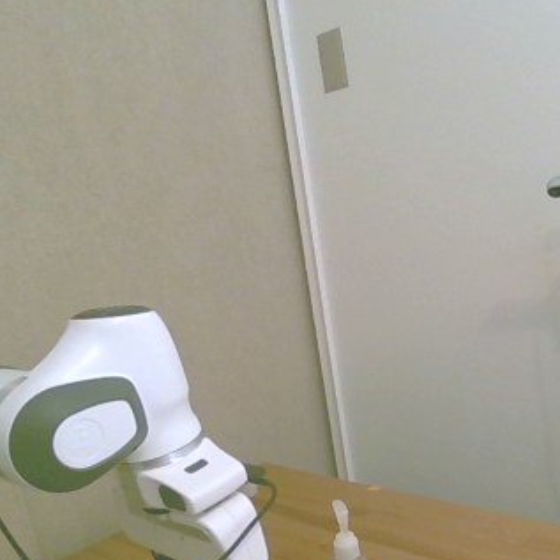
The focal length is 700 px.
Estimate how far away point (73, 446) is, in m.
0.536
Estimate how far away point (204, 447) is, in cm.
64.9
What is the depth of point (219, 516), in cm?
60.7
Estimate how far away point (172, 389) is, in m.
0.615
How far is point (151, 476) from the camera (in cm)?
61.4
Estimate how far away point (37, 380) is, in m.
0.545
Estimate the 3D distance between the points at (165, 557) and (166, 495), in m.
0.139
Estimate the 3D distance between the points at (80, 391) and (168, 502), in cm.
13.1
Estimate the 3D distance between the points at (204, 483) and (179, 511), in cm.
4.1
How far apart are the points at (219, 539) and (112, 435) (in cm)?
12.9
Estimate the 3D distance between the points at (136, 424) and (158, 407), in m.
0.035
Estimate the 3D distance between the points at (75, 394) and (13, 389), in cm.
5.4
